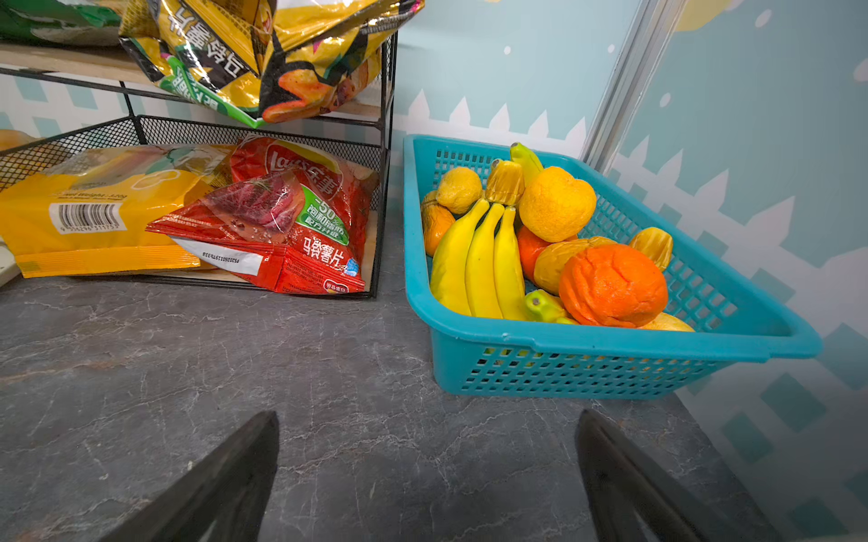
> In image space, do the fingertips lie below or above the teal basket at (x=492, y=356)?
Below
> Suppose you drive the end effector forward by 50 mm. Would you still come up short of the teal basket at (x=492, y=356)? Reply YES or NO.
YES
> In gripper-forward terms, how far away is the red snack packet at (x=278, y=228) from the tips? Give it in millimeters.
Roughly 182 mm
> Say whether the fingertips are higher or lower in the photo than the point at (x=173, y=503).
Higher
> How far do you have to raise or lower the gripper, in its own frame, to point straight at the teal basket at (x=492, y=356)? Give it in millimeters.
Down by 45 mm
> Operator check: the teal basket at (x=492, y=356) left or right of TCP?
Right
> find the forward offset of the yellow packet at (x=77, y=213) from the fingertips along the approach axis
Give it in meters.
Roughly 0.159 m
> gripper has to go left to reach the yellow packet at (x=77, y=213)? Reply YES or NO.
YES
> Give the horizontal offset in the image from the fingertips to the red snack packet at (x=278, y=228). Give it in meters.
Left by 0.123 m
